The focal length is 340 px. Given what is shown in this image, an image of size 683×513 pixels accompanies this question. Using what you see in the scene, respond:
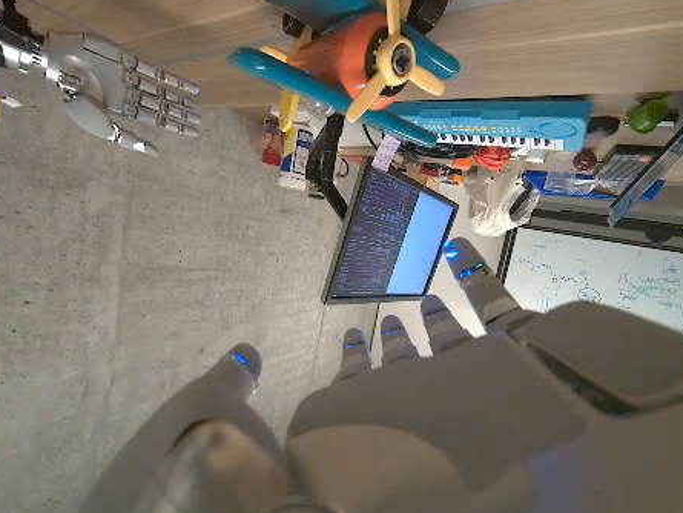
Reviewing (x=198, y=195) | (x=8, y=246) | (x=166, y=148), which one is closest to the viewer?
(x=8, y=246)

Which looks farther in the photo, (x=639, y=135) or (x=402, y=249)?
(x=402, y=249)

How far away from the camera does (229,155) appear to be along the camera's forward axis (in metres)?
1.293

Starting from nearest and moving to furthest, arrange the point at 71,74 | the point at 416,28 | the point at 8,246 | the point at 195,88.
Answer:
the point at 416,28
the point at 71,74
the point at 195,88
the point at 8,246

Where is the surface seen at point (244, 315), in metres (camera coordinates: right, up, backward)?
(-0.438, -0.246, -1.495)

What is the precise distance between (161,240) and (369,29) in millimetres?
1037

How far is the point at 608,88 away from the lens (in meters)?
0.549

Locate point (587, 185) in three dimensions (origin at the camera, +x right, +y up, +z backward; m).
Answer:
(0.849, 0.225, -1.240)

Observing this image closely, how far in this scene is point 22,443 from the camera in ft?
2.862

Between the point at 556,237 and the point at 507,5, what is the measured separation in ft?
5.698

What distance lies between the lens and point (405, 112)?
2.667 feet

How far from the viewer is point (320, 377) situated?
2.141m

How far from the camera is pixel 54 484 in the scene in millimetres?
955

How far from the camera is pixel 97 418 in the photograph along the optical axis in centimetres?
103.3

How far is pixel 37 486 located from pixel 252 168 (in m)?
1.178

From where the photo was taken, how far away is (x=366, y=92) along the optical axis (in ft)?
1.024

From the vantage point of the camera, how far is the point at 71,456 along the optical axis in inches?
38.78

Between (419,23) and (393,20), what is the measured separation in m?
0.079

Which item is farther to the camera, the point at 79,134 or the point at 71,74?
the point at 79,134

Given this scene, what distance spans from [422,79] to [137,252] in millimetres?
1042

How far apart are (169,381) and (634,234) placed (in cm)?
215.7

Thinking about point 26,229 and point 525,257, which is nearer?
point 26,229

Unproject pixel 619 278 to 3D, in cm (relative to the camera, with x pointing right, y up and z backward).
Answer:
(133.7, -10.4, -171.1)
